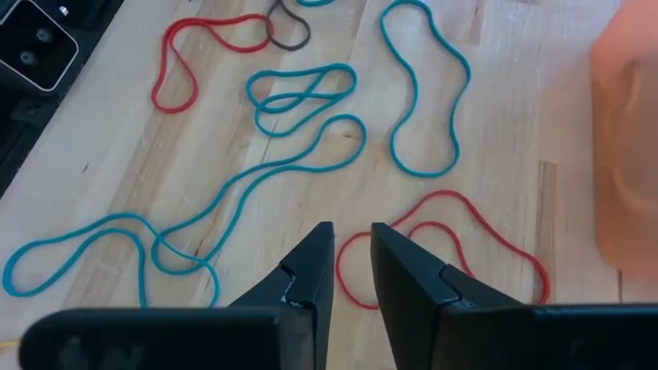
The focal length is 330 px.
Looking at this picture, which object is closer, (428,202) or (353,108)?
(428,202)

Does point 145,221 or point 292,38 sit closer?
point 145,221

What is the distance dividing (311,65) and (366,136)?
67mm

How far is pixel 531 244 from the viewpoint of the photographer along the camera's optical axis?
0.187 m

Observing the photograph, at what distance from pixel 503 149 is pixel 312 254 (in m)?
0.175

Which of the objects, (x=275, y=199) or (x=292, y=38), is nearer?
(x=275, y=199)

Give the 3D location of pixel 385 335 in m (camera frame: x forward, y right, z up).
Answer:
(0.173, 0.030, -0.079)

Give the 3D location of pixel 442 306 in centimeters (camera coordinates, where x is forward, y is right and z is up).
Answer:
(6.0, 2.1, -2.2)

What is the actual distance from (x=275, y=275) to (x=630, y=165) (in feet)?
0.656

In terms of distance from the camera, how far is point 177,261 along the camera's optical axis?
0.190 m

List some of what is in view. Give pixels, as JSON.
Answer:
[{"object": "red band", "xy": [453, 236]}]

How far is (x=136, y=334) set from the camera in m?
0.034

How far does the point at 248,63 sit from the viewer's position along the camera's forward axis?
0.777ft

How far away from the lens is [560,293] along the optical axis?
0.178 m

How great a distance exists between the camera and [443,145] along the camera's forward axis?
210 millimetres

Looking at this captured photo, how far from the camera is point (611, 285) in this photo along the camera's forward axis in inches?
7.02

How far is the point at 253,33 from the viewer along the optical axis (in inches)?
9.69

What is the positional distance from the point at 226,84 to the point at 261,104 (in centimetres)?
3.0
